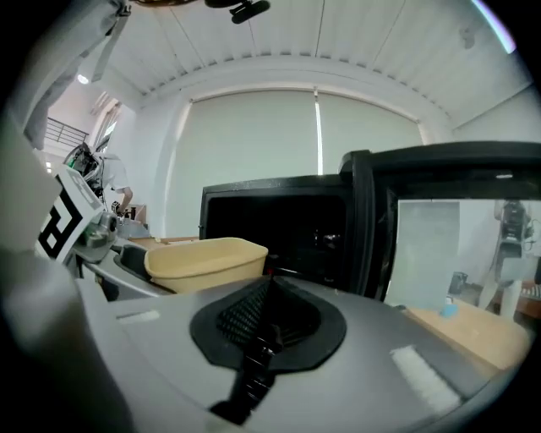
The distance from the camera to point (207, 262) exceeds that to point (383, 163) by 0.130 m.
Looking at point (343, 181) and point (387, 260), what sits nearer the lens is point (387, 260).
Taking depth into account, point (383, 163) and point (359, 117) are 1.810 m apart.
